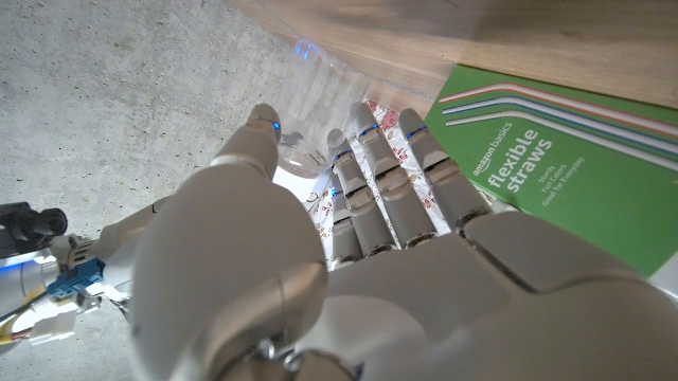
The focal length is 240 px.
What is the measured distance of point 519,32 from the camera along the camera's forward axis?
0.132 m

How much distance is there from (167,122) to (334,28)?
519 millimetres

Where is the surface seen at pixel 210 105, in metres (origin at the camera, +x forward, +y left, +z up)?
(0.632, 0.331, 0.226)

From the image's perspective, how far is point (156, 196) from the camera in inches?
26.54

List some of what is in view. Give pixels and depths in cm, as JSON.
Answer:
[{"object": "straw box", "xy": [573, 168], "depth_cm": 14.4}]

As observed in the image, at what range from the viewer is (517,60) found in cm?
15.7

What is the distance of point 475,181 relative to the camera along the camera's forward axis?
182mm

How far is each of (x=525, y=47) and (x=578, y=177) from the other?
0.257 feet

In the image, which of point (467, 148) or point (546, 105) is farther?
point (467, 148)

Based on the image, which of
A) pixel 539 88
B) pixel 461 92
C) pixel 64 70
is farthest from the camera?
pixel 64 70

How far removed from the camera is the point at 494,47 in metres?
0.156

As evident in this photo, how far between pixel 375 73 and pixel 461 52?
0.227m

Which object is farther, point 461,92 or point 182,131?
point 182,131

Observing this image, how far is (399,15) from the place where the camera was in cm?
18.6

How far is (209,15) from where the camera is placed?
0.543m

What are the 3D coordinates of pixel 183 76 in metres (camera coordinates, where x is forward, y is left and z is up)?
(0.572, 0.364, 0.269)

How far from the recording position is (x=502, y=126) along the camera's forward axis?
0.173 metres

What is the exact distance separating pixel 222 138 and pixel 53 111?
0.326 metres
